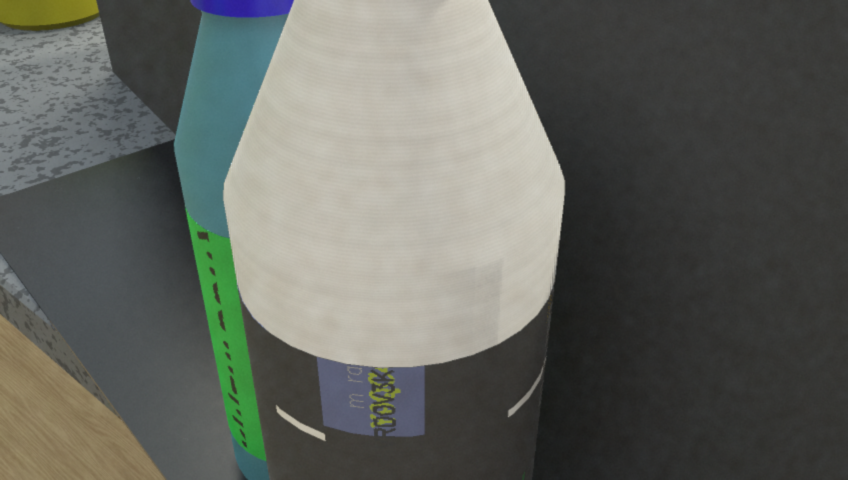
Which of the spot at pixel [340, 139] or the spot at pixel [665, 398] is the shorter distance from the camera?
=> The spot at pixel [340, 139]
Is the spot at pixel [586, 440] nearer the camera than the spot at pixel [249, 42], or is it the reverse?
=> The spot at pixel [249, 42]
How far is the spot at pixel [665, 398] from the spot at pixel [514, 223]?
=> 7.9 centimetres
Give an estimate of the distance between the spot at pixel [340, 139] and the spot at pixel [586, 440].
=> 13.0 centimetres
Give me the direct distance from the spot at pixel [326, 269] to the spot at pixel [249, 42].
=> 7.2 centimetres
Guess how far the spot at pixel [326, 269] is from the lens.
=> 12.2 centimetres
